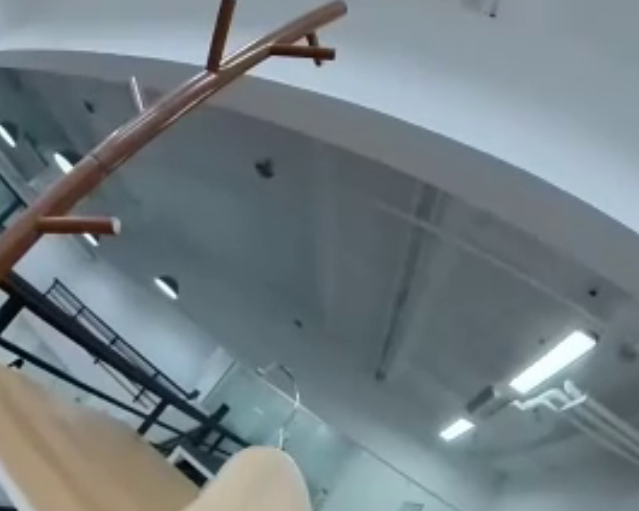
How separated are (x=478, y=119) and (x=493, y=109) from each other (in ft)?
0.313

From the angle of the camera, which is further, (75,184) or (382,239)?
(382,239)

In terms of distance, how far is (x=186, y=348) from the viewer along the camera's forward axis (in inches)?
224.41

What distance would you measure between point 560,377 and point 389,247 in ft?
6.020

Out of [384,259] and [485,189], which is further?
[384,259]

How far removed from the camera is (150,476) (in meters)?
1.039

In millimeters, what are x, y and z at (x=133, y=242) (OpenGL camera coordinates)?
(-3261, 333, -6106)

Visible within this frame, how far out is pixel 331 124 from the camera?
1.356 metres

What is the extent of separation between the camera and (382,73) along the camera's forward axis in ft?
4.515

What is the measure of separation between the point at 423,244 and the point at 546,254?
39.63 inches

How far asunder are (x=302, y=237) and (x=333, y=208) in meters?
0.714

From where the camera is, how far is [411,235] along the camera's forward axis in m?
3.148

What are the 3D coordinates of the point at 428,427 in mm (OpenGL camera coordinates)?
(1687, -2547, -4992)

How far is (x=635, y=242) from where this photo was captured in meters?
0.890

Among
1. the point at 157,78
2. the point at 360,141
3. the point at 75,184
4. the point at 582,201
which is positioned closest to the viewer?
the point at 75,184

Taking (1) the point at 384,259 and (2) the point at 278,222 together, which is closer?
(1) the point at 384,259

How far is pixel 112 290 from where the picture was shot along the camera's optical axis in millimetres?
6189

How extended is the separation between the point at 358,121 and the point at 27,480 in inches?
54.29

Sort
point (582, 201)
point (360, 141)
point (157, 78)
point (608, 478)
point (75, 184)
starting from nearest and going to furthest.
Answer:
point (75, 184) < point (582, 201) < point (360, 141) < point (157, 78) < point (608, 478)

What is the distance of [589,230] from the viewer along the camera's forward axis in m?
0.978

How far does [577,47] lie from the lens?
1397 millimetres

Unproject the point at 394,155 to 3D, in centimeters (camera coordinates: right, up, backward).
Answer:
(25.8, 35.2, -128.5)

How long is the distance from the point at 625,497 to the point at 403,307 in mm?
2921
